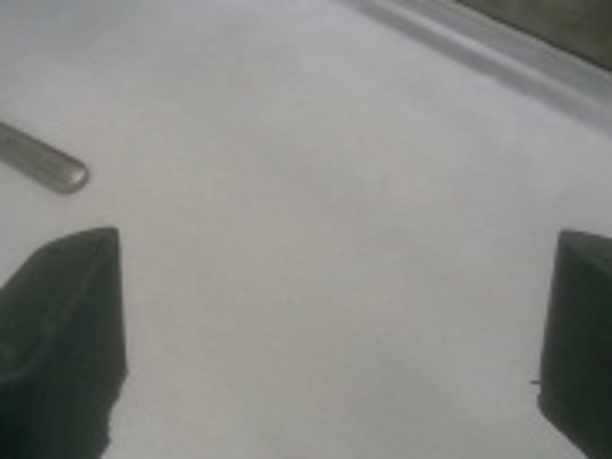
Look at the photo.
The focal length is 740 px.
Depth reading at point (209, 192)?
[a] 11.0 cm [b] 24.1 cm
Answer: b
Measure point (73, 83) to point (436, 331), straight line.
[a] 29.9 cm [b] 52.0 cm [c] 17.2 cm
Answer: c
Which of these is closer to the viewer: point (73, 83) or point (436, 331)?
[a] point (436, 331) [b] point (73, 83)
Answer: a
